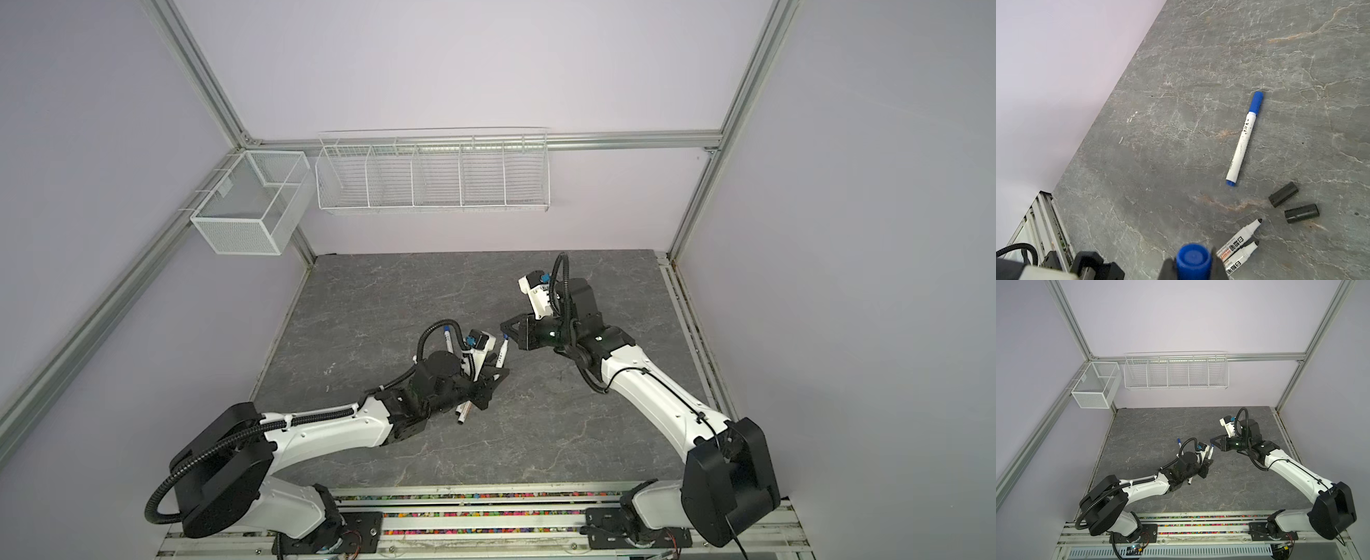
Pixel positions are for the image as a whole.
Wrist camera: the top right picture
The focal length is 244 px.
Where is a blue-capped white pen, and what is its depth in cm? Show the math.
Location: (1245, 139)
Edges: (1229, 185), (1259, 91)
Apparent size = √((1259 − 1229)² + (185 − 91)²) = 99 px
Actual size ≈ 13.9 cm
Depth = focal length × actual size / apparent size = 244 × 13.9 / 99 = 34.3 cm
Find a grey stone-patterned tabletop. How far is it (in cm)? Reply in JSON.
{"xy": [1366, 75], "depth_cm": 29.7}
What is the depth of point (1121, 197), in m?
0.480
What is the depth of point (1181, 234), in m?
0.365
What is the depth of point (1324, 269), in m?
0.248
